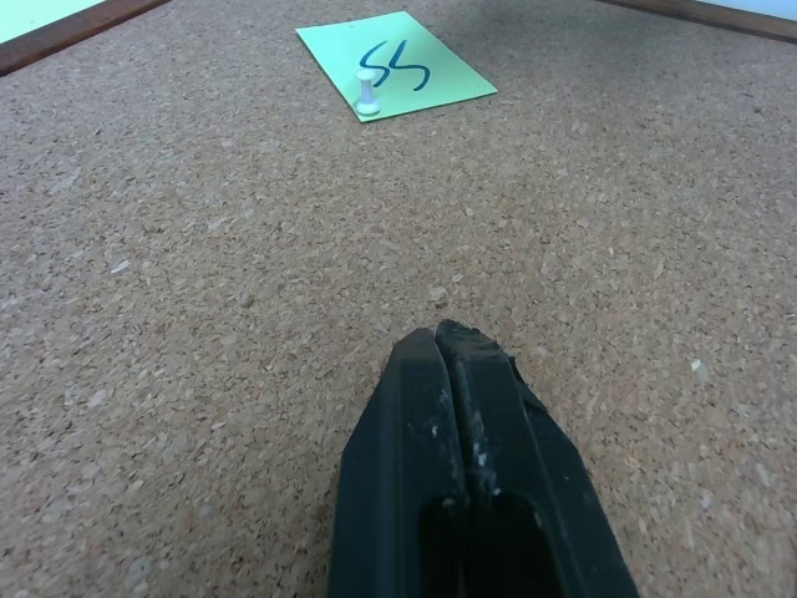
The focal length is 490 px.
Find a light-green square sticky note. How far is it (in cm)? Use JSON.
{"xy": [421, 75], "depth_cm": 17.9}
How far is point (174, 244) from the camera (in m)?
0.12
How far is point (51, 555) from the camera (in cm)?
8.1
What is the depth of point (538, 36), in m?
0.20
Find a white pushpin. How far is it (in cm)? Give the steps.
Pixel: (366, 106)
Edge pixels: (367, 69), (367, 115)
Size in pixels = 115 - 69 = 46 px
True size: about 1.5 cm
Distance = focal length * true size / size in pixels = 490 * 1.5 / 46 = 16.0 cm
